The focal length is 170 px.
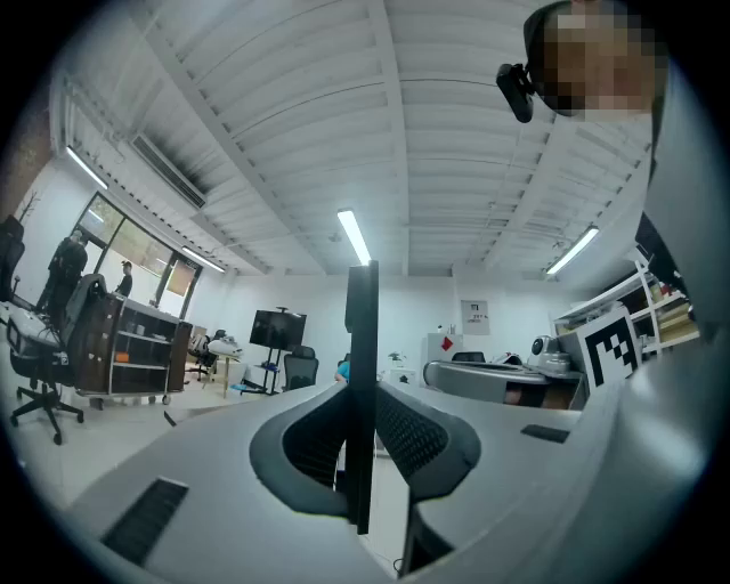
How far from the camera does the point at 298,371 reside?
2236 millimetres

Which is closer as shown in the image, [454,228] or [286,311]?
[454,228]

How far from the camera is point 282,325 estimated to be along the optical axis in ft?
11.393

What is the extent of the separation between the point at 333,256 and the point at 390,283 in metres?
1.333

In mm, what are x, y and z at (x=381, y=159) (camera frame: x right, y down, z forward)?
(163, -1316, 1509)

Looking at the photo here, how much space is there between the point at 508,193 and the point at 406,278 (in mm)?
2439

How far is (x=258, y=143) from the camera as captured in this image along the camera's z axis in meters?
1.329

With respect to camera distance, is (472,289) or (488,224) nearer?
(488,224)

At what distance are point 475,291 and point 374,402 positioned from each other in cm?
364.5

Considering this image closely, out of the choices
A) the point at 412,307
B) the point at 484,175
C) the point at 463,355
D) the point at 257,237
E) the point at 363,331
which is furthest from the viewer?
the point at 412,307

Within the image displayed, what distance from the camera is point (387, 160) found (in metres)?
1.514

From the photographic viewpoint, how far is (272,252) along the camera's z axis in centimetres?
319.7

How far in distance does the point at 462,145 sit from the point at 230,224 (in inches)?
138.98

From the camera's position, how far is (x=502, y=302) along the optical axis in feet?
9.480

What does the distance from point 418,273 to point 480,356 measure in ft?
7.053

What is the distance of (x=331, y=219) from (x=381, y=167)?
41.53 inches

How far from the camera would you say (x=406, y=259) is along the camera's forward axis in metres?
2.974

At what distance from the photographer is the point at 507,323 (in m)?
2.747

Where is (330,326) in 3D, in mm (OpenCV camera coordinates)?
(-743, 821, 3518)

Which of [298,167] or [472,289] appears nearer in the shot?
[298,167]

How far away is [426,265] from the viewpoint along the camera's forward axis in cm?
325.4

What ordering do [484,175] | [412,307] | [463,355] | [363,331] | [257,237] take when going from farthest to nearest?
1. [412,307]
2. [257,237]
3. [463,355]
4. [484,175]
5. [363,331]

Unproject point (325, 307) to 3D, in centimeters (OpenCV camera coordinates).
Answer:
(-87.4, 43.0, 369.1)
